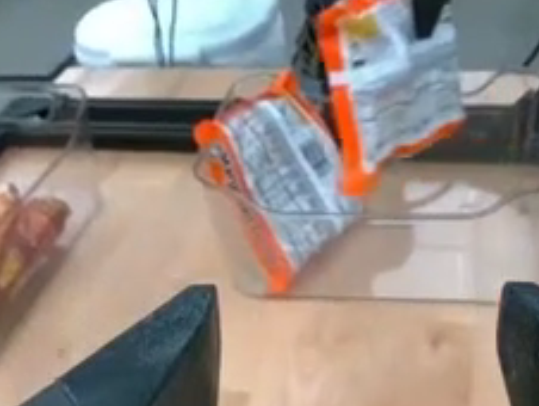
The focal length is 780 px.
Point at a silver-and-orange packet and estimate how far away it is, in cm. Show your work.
Position in the image: (275, 187)
Opposite edges: (234, 102), (321, 248)
Span in the image = √((321 − 234)² + (248 − 102)²) = 170 px
Real span ≈ 12.7 cm
Depth = focal length × real span ÷ span in the image = 780 × 12.7 ÷ 170 = 58.3 cm
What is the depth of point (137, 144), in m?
0.777
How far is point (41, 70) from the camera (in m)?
3.077
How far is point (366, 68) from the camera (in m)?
0.457
